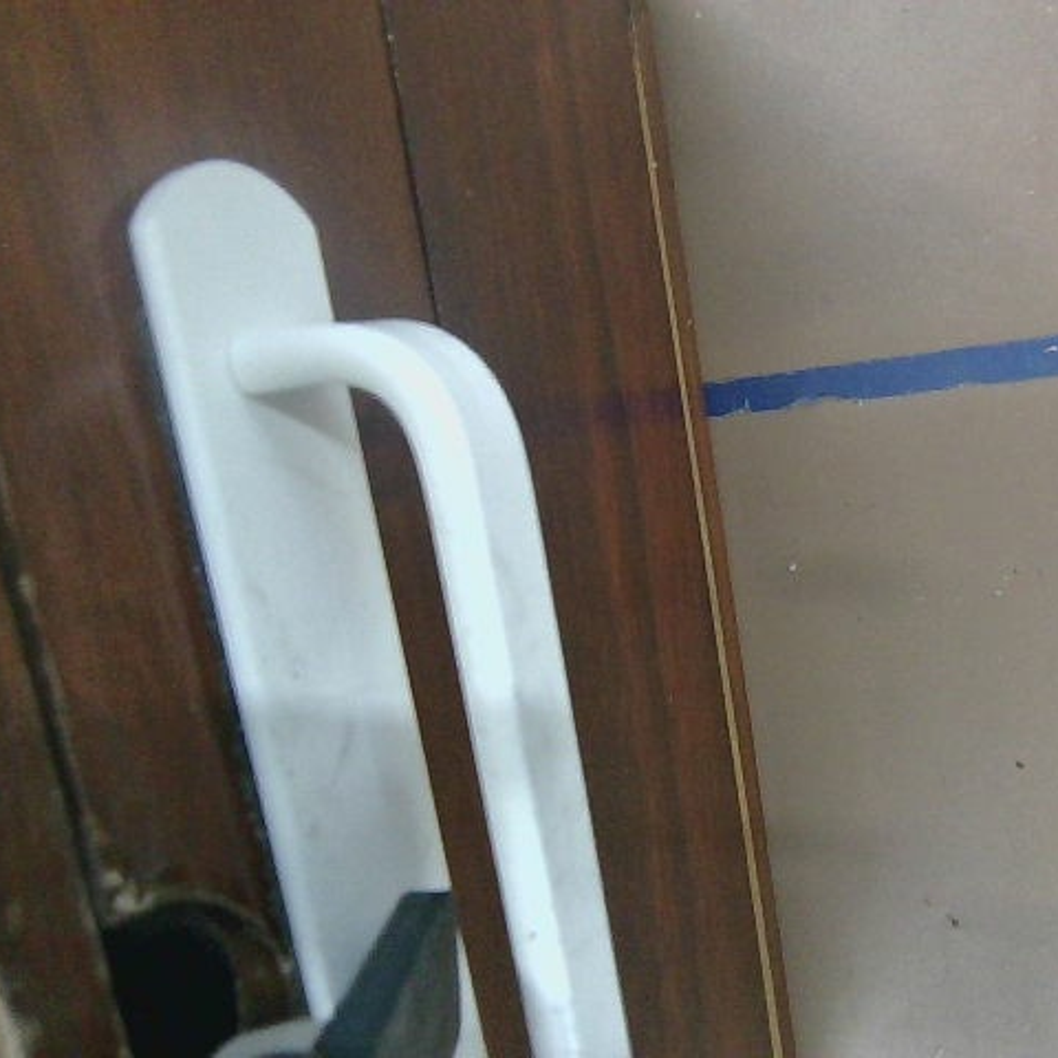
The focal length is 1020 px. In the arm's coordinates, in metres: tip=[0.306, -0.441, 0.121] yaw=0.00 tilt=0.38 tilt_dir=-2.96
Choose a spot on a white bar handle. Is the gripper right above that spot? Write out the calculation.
White bar handle: pixel (483, 708)
Going straight down, the gripper lands at: (902, 671)
Offset right in the image: about -0.020 m
Offset up in the image: about 0.044 m (as if seen from straight overhead; perspective puts the point's pixel below the landing spot)
Image right, in the arm's axes = (cos(yaw), sin(yaw)) = (cos(0.00), sin(0.00)) = (1.000, 0.000)
Image up, in the arm's axes = (-sin(yaw), cos(yaw)) = (0.000, 1.000)
Move = offset right * image right + offset up * image up = -0.020 * (1.000, 0.000) + 0.044 * (0.000, 1.000) = (-0.020, 0.044) m
New position = tip + move = (0.306, -0.441) + (-0.020, 0.044) = (0.286, -0.397) m
Distance to move = sqrt((-0.020)^2 + 0.044^2) = 0.048 m
Lined up (within 0.02 m)? 0.048 >= 0.02, so no
